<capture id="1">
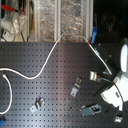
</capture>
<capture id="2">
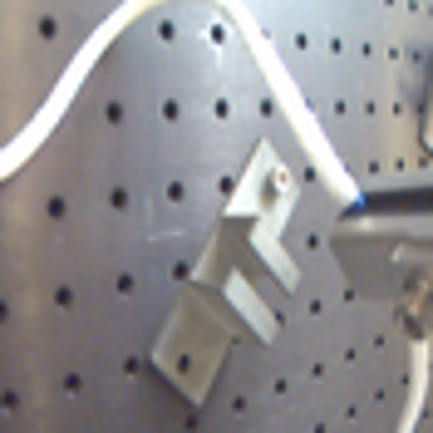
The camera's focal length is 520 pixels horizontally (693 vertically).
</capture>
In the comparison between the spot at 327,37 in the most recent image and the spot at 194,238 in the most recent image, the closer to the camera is the spot at 194,238 in the most recent image.
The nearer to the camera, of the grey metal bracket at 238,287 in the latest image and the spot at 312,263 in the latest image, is the grey metal bracket at 238,287 in the latest image.
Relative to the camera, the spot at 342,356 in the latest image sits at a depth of 0.263m.
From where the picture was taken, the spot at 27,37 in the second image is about 0.173m away.
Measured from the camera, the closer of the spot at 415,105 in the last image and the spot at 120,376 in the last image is the spot at 120,376 in the last image.
